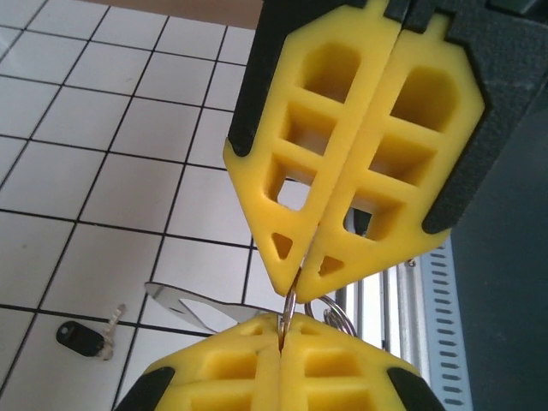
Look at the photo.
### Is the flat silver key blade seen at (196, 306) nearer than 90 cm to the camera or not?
Yes.

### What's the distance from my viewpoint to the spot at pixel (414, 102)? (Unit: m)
The depth is 0.072 m.

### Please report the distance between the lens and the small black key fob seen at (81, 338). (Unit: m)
0.322 m or so.

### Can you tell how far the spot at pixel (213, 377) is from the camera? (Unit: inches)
Looks like 2.8 in.

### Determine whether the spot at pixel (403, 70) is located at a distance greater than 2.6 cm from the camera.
Yes.

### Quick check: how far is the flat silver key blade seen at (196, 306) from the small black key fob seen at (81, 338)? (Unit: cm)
Around 11.1 cm.

